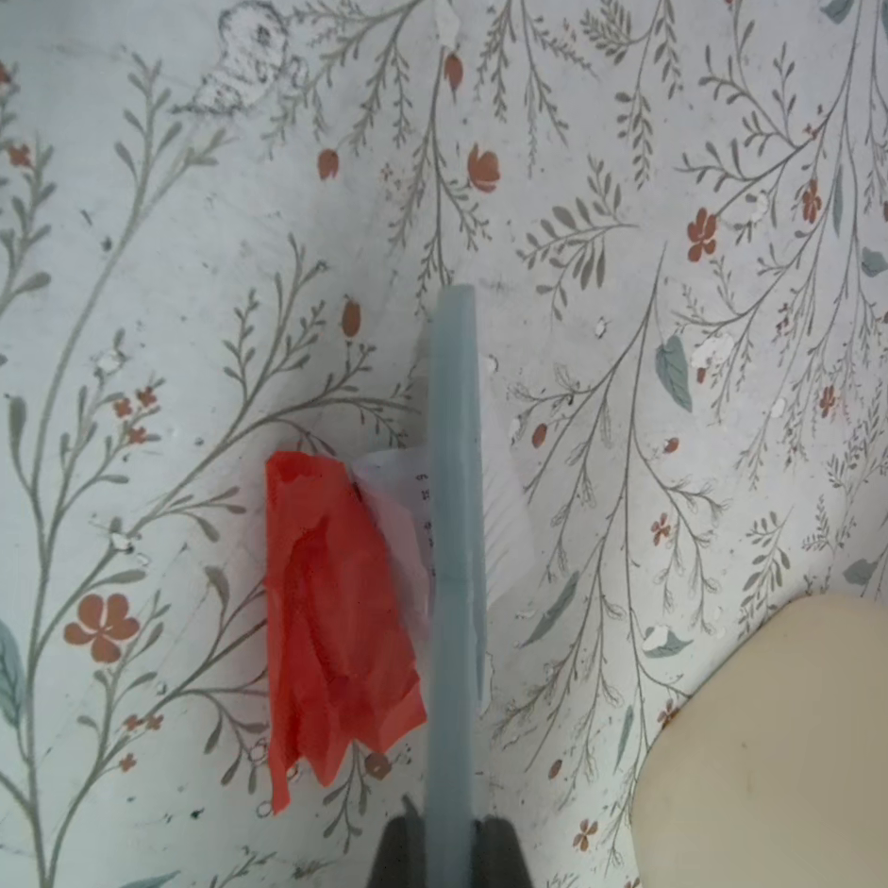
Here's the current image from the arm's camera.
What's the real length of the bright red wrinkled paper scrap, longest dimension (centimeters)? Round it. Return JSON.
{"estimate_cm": 8}
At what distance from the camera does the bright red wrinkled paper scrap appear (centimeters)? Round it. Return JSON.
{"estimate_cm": 18}
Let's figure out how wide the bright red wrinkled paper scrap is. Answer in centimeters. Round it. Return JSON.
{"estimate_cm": 4}
